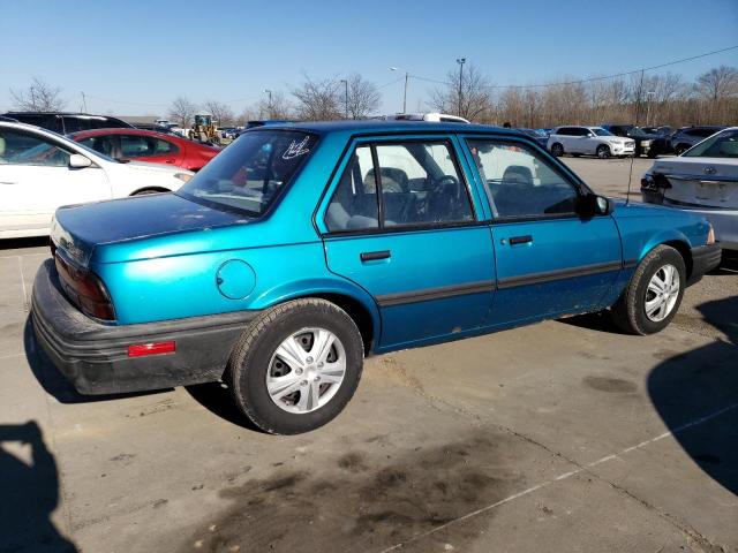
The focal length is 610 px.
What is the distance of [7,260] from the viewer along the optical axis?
7.00 m

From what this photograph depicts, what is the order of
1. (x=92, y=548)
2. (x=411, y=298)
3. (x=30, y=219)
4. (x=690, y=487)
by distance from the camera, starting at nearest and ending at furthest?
(x=92, y=548) → (x=690, y=487) → (x=411, y=298) → (x=30, y=219)

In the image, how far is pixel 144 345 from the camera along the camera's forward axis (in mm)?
2852

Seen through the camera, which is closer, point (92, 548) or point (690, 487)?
point (92, 548)

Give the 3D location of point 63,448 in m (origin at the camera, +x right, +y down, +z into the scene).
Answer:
(-1.55, 0.88, 3.12)

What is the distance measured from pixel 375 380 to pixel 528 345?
54.2 inches

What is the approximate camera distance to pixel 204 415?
11.5 ft

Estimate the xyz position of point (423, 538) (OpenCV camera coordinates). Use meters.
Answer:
(0.22, 1.07, 2.50)

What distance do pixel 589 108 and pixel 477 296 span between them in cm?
7260

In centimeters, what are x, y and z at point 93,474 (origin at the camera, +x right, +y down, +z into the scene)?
(-131, 94, 292)

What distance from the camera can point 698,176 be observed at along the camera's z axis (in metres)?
6.48

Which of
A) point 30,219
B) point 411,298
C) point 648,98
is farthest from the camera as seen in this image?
point 648,98

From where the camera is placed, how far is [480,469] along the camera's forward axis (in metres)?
3.01

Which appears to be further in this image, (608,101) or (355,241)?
(608,101)

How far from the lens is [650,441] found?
10.8 feet

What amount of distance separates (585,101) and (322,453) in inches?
2951

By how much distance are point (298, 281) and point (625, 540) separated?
73.4 inches

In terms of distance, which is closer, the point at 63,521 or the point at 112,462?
the point at 63,521

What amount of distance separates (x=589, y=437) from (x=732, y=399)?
46.4 inches

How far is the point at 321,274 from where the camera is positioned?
125 inches

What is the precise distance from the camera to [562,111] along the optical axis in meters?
69.0

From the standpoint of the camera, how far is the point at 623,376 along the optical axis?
4180 mm

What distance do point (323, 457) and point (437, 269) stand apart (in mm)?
1239
